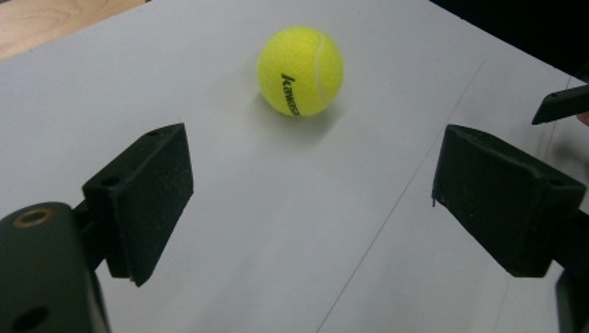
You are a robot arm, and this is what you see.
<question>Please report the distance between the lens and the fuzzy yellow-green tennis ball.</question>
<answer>8 inches.</answer>
